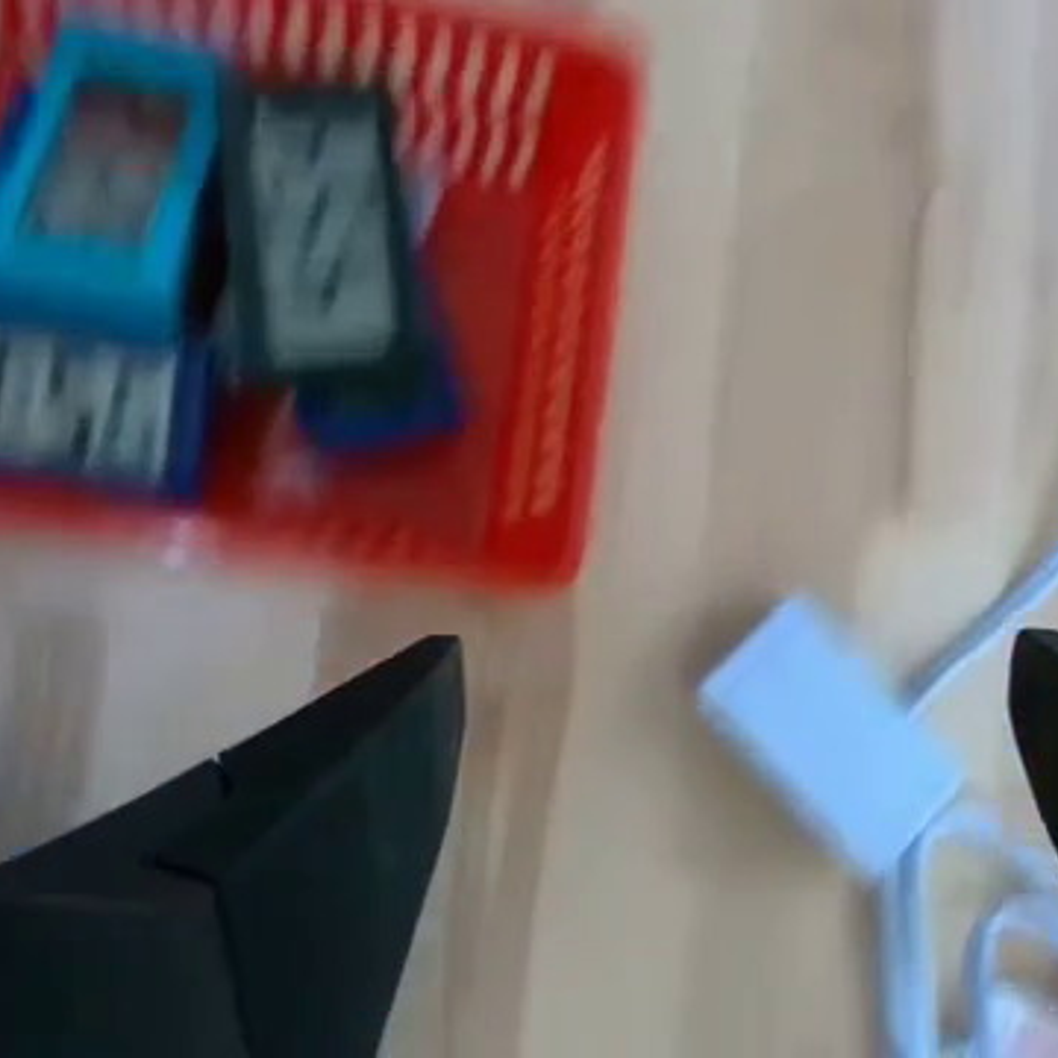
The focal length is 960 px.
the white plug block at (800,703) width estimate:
3.7 cm
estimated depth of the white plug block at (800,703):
23.0 cm
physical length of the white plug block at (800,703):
6.4 cm
